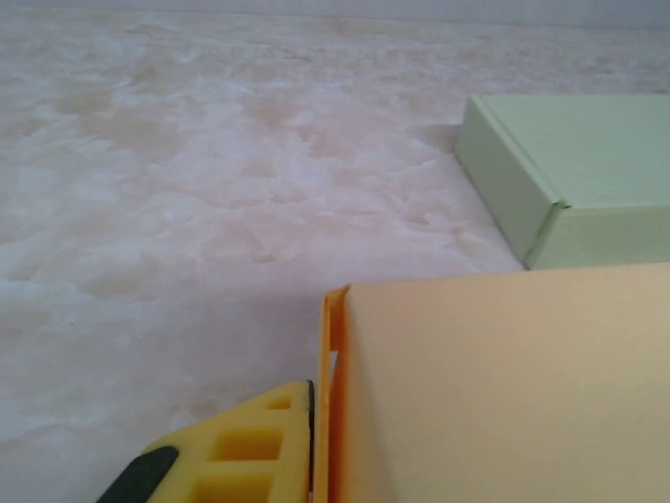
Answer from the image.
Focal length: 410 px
Which side of the paper box near (x=445, y=372) would you tap to send it away from the middle of the picture, right or left?
left
For a person standing where the camera is and facing the same way, which hand, left or right, is farther from the pale green box near (x=568, y=172)?
left
In normalised coordinates running from -1 at the right edge to +1 at the left edge, is the paper box near (x=445, y=372)'s horizontal coordinate positive or negative?
negative
